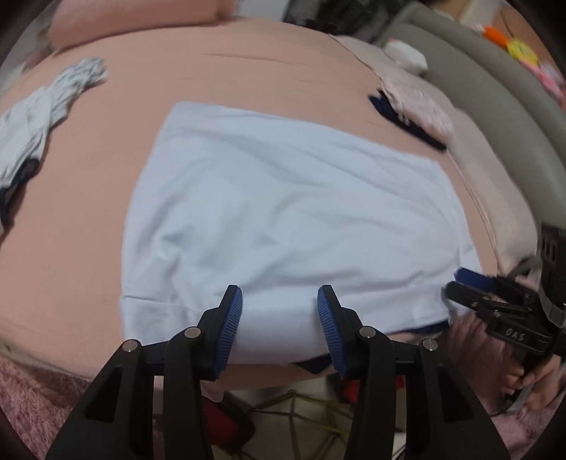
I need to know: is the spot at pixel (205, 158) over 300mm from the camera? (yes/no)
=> No
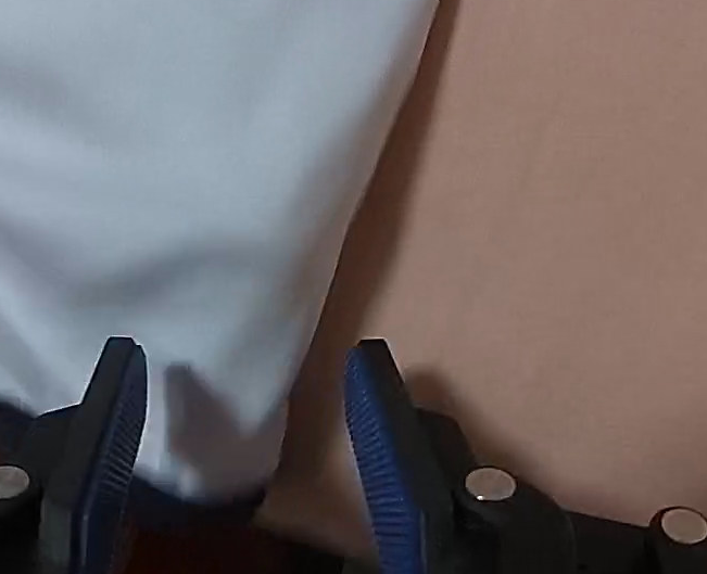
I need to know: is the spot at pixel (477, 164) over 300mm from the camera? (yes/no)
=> No
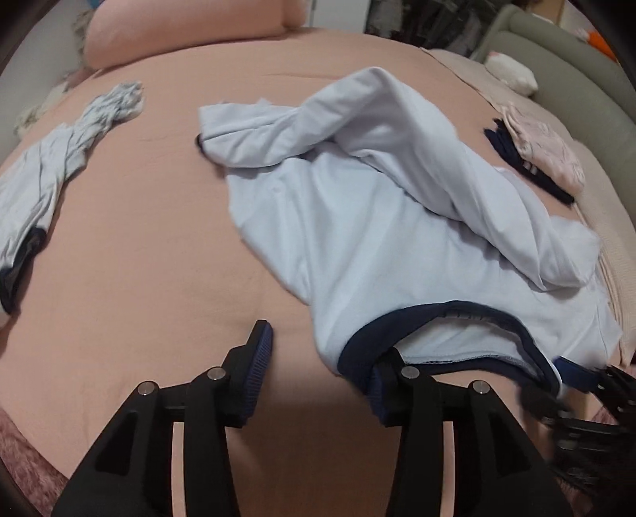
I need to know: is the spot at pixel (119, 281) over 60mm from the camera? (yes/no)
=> Yes
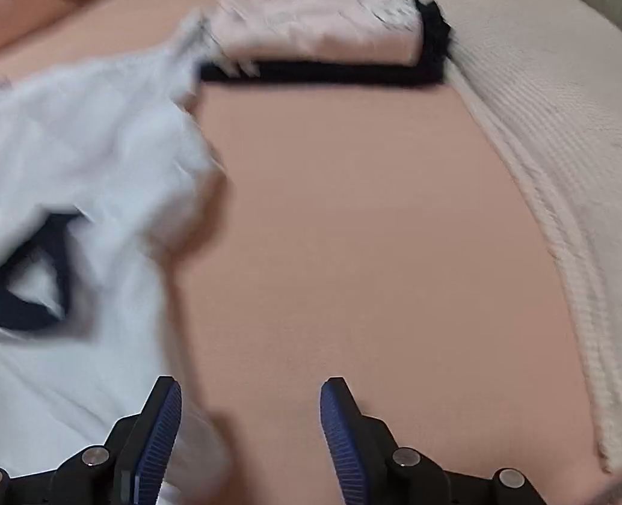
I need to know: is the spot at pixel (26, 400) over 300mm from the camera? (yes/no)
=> No
